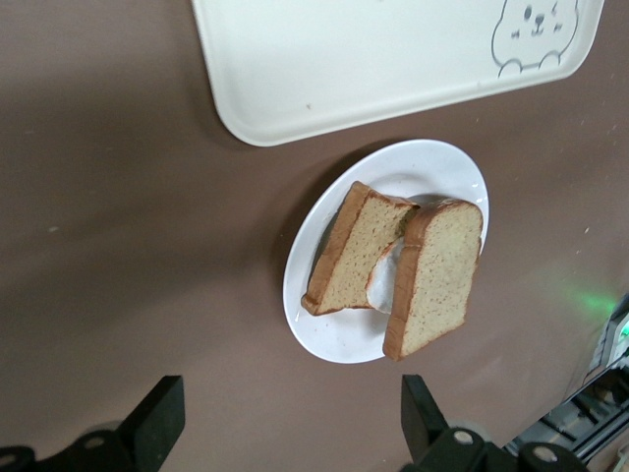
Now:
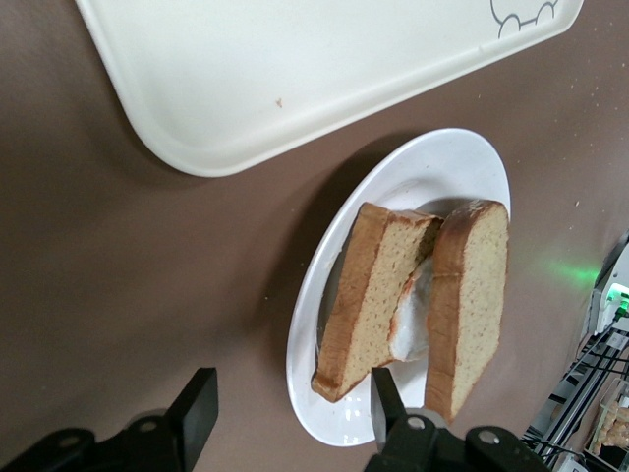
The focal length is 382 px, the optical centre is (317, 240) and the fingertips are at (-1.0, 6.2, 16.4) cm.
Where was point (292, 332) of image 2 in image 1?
[290, 256]
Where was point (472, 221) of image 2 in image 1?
[438, 210]
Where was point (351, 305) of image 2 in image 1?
[335, 249]
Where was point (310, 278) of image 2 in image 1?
[306, 222]
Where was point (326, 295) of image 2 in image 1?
[322, 241]
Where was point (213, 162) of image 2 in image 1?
[258, 137]
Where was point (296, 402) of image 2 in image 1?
[287, 308]
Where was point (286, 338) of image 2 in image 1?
[286, 260]
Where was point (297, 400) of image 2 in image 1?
[287, 306]
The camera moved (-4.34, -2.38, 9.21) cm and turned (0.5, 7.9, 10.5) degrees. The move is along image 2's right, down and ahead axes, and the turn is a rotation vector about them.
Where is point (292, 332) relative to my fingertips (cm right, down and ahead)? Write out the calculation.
Same point in image 1: (290, 256)
Lens distortion: small
Without the rotation = (290, 256) rotated by (-0.5, -7.9, -10.5) degrees = (240, 269)
Disparity in y = 269 - 332 = -63 px
Pixels from centre = 269 - 240 = 29 px
Depth = (focal length * move down - pixels from centre * move ahead) / disparity = (382 * (-2.38) - 29 * 9.21) / (-63) = (-909.16 - 267.09) / (-63) = -1176.25 / (-63) = 18.7 cm
Right of the camera = (x - centre x) * depth / focal length = (292 - 317) * 18.7 / 382 = -1.2 cm
Down from the camera = (y - centre y) * depth / focal length = (332 - 240) * 18.7 / 382 = 4.5 cm
Offset = (right, down, depth) - fingertips = (-1.2, 4.5, 18.7) - (-1.0, 6.2, 16.4) = (-0.2, -1.7, 2.3) cm
Between the fingers? no
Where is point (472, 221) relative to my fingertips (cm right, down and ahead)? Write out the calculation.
Same point in image 1: (438, 210)
Lens distortion: small
Without the rotation = (438, 210) rotated by (-0.5, -7.9, -10.5) degrees = (375, 198)
Disparity in x = 375 - 472 = -97 px
Pixels from centre = 375 - 317 = 58 px
Depth = (focal length * move right - pixels from centre * move ahead) / disparity = (382 * (-4.34) - 58 * 9.21) / (-97) = (-1657.88 - 534.18) / (-97) = -2192.06 / (-97) = 22.6 cm
Right of the camera = (x - centre x) * depth / focal length = (472 - 317) * 22.6 / 382 = 9.2 cm
Down from the camera = (y - centre y) * depth / focal length = (221 - 240) * 22.6 / 382 = -1.1 cm
Offset = (right, down, depth) - fingertips = (9.2, -1.1, 22.6) - (-1.0, 6.2, 16.4) = (10.2, -7.3, 6.2) cm
Between the fingers? no
